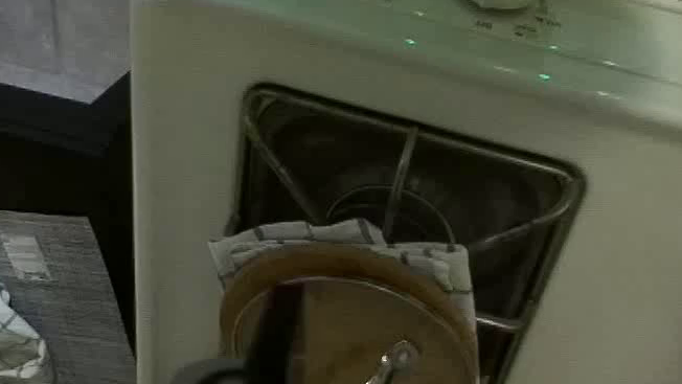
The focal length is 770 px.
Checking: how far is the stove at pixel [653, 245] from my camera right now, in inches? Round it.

About 18 inches from the camera.

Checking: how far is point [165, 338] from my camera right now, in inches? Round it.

About 25 inches from the camera.

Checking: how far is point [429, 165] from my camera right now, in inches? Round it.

About 19 inches from the camera.

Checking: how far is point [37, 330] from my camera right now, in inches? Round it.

About 37 inches from the camera.

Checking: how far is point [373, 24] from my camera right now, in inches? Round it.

About 17 inches from the camera.

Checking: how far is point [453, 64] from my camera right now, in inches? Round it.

About 17 inches from the camera.

